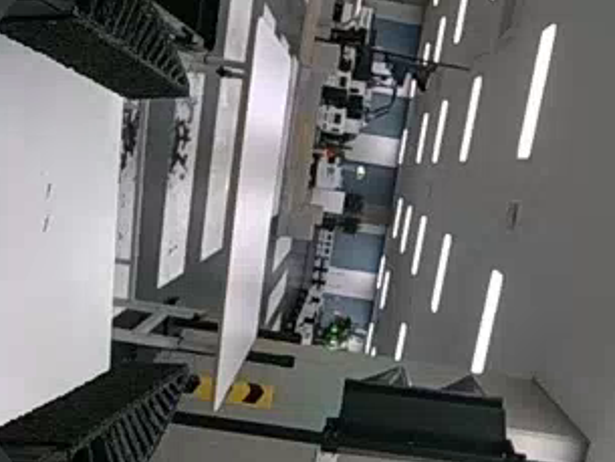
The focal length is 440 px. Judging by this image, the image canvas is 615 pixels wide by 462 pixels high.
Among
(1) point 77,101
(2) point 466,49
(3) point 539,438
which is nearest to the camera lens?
(1) point 77,101

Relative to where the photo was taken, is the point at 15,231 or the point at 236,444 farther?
the point at 236,444

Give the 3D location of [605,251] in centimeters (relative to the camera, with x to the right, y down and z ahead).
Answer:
(186.2, 12.6, 253.3)

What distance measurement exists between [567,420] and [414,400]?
1.504 meters

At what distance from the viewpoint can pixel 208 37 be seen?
1.508 feet

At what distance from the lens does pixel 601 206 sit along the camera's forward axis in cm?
265.8

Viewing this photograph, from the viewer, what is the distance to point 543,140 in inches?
146.27

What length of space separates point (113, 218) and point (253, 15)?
3.615 metres

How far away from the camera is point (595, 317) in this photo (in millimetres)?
2535

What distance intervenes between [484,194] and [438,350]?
236.8cm

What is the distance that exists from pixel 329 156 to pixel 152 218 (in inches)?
286.01

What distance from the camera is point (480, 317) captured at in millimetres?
4638

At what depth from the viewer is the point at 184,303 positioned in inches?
127.45

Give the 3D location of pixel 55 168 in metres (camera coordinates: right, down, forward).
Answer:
(-0.267, -0.067, 0.496)

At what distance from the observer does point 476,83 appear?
6273 mm

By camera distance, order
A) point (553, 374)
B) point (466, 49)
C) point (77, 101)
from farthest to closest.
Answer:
point (466, 49), point (553, 374), point (77, 101)

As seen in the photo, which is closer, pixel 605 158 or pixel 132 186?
pixel 132 186

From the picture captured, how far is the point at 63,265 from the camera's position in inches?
21.14

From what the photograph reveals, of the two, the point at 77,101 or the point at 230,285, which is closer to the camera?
the point at 77,101

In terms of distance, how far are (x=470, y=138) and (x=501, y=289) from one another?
9.550ft

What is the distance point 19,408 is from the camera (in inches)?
19.87

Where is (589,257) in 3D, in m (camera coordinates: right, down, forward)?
(1.872, 0.175, 2.706)

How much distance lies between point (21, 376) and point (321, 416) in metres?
2.337
